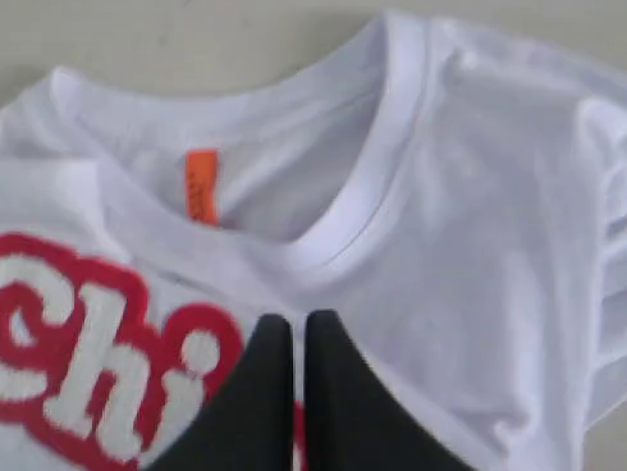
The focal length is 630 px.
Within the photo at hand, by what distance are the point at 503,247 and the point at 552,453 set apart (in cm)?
7.4

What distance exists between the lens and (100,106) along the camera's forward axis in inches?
11.86

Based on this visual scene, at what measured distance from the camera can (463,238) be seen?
255 millimetres

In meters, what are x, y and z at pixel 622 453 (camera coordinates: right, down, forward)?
(0.112, 0.079, 0.241)

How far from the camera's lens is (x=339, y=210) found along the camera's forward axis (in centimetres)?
26.2

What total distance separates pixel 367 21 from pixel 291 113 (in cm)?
5.2

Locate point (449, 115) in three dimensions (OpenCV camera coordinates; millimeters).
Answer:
(56, -49, 259)

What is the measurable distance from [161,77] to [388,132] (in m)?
0.112

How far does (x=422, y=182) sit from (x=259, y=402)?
0.187 m

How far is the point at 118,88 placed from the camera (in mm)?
300

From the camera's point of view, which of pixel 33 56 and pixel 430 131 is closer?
pixel 430 131

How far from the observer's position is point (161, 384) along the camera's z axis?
27.0 centimetres

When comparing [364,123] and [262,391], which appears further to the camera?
[364,123]

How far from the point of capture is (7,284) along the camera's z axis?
0.293 m

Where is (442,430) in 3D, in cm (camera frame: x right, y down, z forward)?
(4.3, 6.5, 22.0)

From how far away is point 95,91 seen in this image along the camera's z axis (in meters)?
0.301

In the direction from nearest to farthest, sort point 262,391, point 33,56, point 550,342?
point 262,391 → point 550,342 → point 33,56

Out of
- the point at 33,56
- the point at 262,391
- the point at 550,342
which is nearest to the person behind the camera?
the point at 262,391

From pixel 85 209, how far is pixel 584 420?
0.730 feet

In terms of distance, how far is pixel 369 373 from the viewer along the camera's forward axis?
0.311 ft

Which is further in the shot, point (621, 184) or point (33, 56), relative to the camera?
point (33, 56)

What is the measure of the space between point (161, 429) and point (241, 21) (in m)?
0.183

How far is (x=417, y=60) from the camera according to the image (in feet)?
0.857
